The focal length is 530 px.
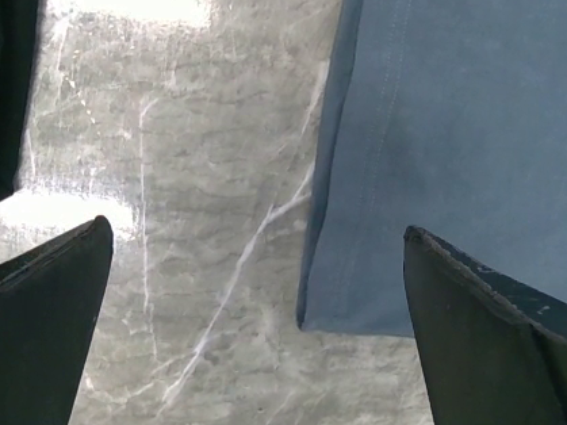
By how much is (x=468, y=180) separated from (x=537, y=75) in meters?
0.060

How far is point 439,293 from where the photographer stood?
118 millimetres

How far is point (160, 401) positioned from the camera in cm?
26.7

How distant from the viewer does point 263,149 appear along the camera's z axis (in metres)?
0.242

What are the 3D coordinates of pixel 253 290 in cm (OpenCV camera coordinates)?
(-1.4, 3.7, 25.9)

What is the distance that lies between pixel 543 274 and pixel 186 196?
18.9 centimetres

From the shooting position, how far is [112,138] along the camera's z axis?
23.0 cm

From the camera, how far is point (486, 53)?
0.243 meters

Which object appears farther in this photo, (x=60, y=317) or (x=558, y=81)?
(x=558, y=81)

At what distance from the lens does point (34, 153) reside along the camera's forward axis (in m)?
0.227

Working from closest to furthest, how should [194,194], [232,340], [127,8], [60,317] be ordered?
[60,317] → [127,8] → [194,194] → [232,340]

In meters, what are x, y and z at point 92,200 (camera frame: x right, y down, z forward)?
(-0.085, -0.005, 0.236)

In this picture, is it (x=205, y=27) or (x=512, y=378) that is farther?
(x=205, y=27)

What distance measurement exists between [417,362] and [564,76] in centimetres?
16.1

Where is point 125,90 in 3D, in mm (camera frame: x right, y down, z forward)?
(-69, -53, 226)

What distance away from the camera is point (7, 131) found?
214 mm

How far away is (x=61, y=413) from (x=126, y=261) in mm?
129

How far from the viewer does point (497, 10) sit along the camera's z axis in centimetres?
23.8

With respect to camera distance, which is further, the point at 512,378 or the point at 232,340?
the point at 232,340

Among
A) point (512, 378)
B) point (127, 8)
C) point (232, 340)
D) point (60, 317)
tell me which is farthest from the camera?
point (232, 340)

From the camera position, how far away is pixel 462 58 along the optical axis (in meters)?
0.242

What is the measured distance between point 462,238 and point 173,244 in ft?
0.465

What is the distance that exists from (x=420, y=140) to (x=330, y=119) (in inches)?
1.75
